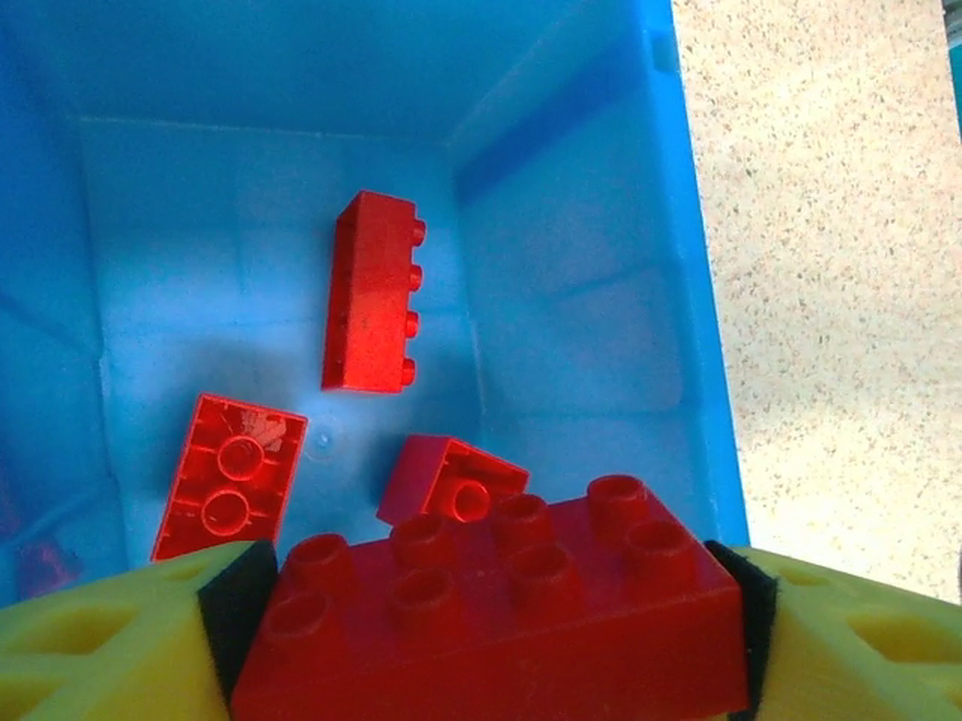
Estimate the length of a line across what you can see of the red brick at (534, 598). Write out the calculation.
Actual span ≈ 6.5 cm
Edge pixels: (272, 598), (740, 598)
Span in the image = 740 - 272 = 468 px
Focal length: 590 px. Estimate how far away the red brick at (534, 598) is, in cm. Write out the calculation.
Depth = focal length × actual span / span in the image = 590 × 6.5 / 468 = 8.2 cm
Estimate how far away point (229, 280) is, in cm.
19.5
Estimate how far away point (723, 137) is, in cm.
31.6
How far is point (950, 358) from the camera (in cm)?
40.0
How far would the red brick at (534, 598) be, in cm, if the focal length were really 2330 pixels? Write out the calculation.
Depth = focal length × actual span / span in the image = 2330 × 6.5 / 468 = 32.4 cm
